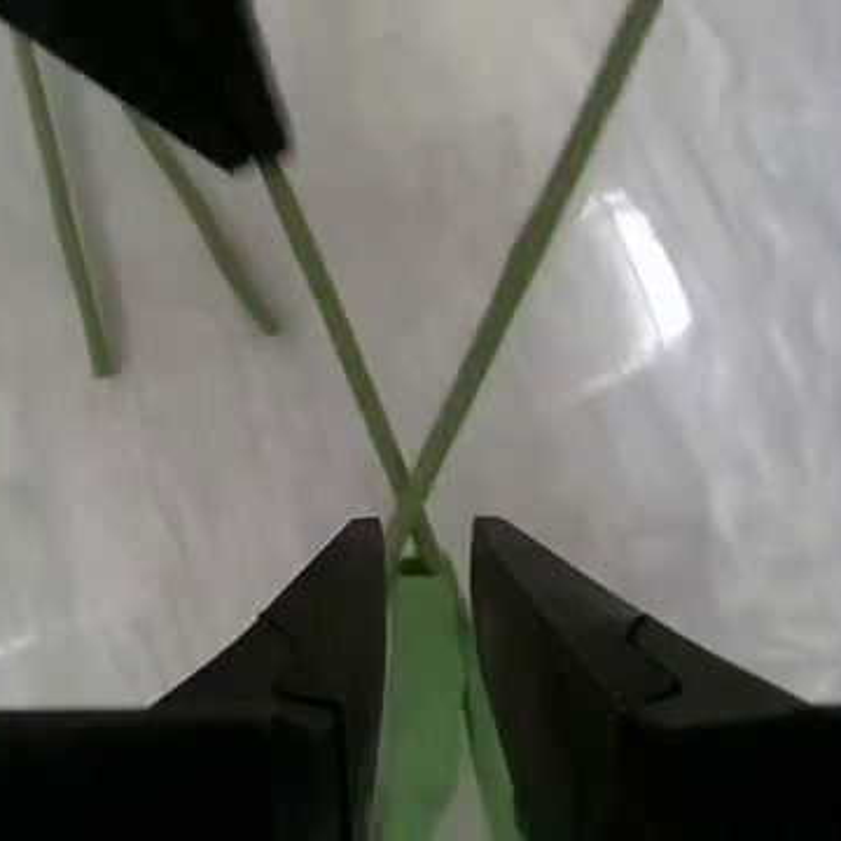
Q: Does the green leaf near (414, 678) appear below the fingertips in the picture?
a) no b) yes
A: b
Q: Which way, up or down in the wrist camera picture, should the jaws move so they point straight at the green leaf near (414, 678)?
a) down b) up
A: a
